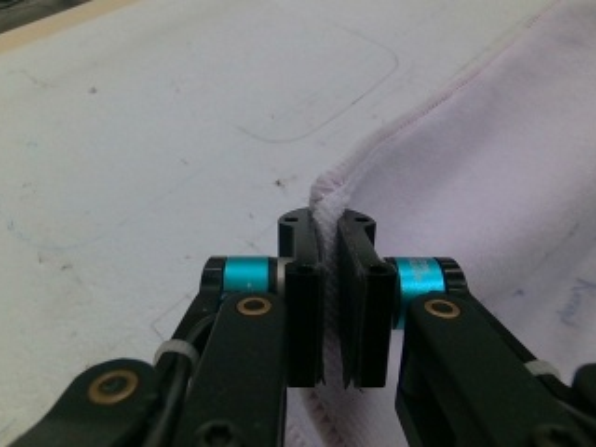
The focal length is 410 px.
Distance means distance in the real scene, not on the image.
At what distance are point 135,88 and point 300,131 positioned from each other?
121 millimetres

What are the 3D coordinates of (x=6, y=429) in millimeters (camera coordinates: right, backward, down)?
(-107, -144, 76)

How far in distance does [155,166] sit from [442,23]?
10.80 inches

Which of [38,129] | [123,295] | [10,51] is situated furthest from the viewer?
[10,51]

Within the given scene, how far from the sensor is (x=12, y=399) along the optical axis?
150mm

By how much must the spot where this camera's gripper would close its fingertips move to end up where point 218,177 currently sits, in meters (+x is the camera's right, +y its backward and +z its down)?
(-0.050, -0.111, -0.033)

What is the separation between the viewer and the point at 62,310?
0.567 feet

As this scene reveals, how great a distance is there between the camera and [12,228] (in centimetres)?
19.8

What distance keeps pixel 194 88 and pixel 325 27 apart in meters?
0.13

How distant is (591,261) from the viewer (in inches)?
7.87

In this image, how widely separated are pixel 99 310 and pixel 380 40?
284mm

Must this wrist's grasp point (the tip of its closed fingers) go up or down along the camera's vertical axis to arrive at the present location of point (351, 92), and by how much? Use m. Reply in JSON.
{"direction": "up", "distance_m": 0.097}

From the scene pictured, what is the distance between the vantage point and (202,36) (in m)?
0.32

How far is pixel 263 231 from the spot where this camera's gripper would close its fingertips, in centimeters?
9.2

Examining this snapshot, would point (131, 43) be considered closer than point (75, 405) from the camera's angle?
No

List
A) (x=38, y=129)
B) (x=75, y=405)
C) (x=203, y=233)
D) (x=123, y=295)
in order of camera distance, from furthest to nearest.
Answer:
(x=38, y=129) → (x=203, y=233) → (x=123, y=295) → (x=75, y=405)

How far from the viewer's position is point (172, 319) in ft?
0.57

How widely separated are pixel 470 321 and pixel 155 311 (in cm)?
14.2

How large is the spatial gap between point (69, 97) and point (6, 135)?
1.83 inches

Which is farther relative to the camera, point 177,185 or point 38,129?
point 38,129

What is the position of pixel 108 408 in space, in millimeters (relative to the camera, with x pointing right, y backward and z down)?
(-24, -51, 24)

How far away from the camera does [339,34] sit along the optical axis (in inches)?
12.95

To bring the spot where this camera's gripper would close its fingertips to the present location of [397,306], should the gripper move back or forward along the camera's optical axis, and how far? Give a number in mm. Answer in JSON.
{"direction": "back", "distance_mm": 31}

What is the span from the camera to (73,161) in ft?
0.75

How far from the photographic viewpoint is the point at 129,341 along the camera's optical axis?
0.544 feet

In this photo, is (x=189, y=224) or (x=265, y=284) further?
(x=189, y=224)

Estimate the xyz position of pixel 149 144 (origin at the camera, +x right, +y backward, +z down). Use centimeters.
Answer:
(-8.9, -24.0, -4.8)
